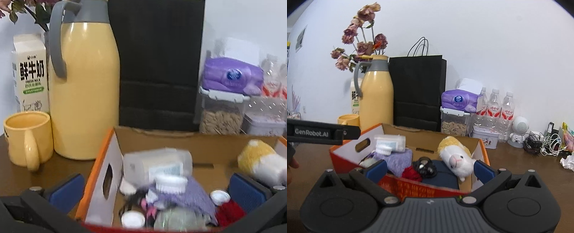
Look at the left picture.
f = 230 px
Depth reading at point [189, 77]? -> 0.496 meters
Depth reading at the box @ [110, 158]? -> 0.335 meters
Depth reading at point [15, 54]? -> 0.429 meters
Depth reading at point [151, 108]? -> 0.530 meters
